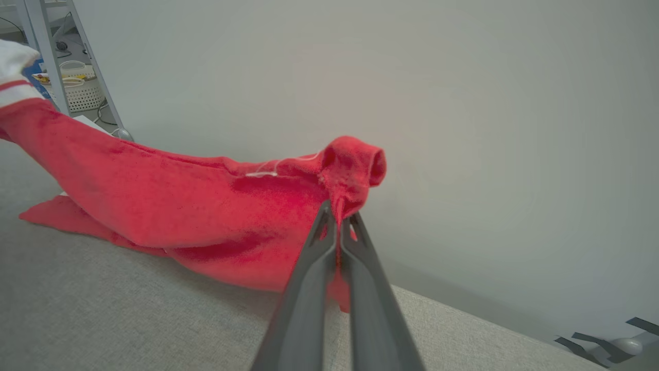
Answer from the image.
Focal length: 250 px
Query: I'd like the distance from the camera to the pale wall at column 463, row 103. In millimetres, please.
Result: Looks like 300 millimetres.
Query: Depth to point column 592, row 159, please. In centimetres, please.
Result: It's 27.9 centimetres away.
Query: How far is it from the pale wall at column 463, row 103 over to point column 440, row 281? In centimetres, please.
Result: I'd say 33.4 centimetres.
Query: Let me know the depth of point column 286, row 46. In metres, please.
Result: It's 0.347 metres away.
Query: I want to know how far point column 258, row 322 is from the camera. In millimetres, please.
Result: Depth: 236 millimetres.
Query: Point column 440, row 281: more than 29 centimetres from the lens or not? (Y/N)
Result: Y.
